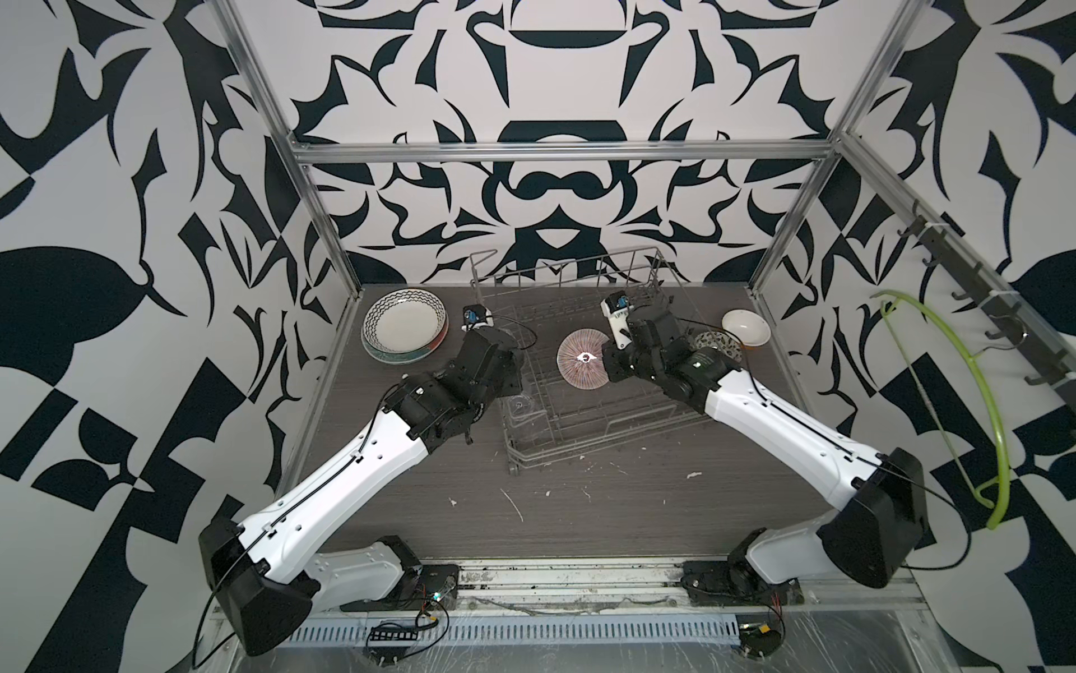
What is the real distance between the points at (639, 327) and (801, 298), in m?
0.713
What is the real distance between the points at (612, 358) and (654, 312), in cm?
14.4
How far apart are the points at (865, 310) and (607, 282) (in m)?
0.627
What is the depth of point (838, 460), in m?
0.447
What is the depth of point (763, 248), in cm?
117.6
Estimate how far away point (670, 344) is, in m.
0.601
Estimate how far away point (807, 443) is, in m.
0.470
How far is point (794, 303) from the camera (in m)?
1.118
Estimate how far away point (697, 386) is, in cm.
55.2
